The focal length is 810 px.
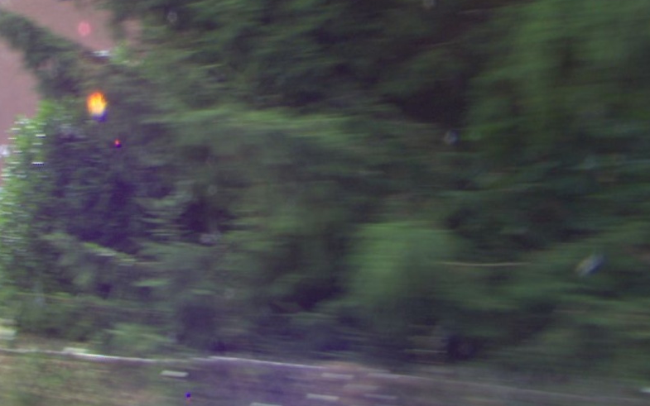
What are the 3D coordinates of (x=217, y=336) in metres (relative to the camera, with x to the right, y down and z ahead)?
(-0.94, 1.13, 7.11)

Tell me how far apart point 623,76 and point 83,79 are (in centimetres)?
524

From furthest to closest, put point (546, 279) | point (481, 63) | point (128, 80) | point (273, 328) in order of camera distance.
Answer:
point (128, 80) → point (481, 63) → point (273, 328) → point (546, 279)

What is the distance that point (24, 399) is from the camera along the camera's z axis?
639 cm

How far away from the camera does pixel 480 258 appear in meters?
7.63

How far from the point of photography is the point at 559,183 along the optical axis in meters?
8.18

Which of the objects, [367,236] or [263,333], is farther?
[263,333]

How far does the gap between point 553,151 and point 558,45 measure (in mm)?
2053

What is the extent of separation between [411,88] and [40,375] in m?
4.60

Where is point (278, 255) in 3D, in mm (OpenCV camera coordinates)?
(-389, 415, 6819)

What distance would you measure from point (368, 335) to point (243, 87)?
239 cm

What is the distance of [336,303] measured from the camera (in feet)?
24.7

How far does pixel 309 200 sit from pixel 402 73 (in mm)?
2942

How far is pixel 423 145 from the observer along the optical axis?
27.4ft

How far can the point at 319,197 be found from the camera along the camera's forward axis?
5993mm

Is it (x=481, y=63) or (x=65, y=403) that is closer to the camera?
(x=65, y=403)

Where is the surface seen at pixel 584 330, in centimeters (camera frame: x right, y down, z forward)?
(175, 87, 615)

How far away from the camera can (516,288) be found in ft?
23.2

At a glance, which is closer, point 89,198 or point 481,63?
point 481,63

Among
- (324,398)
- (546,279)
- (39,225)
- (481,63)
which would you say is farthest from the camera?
(39,225)

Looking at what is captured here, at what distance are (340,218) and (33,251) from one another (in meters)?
7.64

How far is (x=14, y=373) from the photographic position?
248 inches

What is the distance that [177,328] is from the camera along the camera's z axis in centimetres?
717
